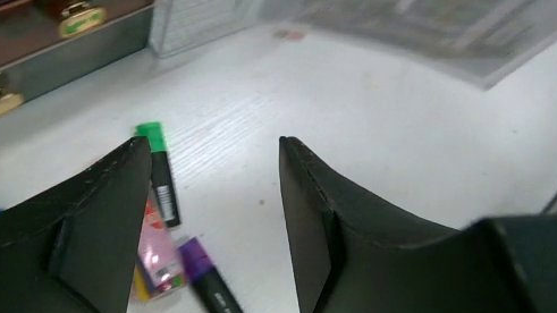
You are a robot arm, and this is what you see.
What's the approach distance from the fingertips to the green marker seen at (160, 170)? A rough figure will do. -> 13 centimetres
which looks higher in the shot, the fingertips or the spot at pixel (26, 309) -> the fingertips
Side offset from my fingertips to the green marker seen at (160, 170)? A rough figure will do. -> 6 centimetres to the left
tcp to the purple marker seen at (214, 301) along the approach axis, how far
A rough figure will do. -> 2 centimetres
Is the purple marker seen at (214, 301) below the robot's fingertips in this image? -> yes
